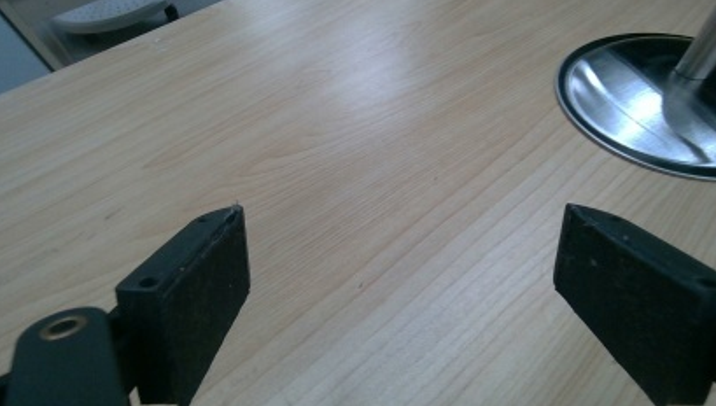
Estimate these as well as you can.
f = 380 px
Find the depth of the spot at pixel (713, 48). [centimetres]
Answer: About 22.0 cm
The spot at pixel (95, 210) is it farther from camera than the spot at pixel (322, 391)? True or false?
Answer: True
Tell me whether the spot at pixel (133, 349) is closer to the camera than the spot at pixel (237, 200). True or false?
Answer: True
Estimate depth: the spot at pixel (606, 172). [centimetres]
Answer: About 22.1 cm
